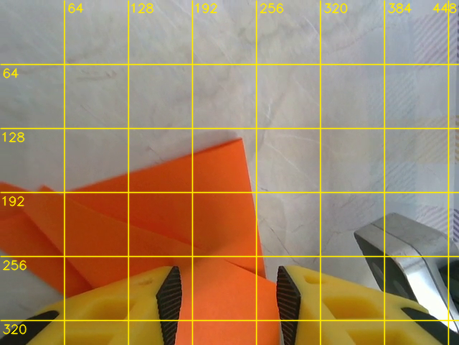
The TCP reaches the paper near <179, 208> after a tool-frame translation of 1.7cm to the left, 1.8cm up and 1.5cm forward.
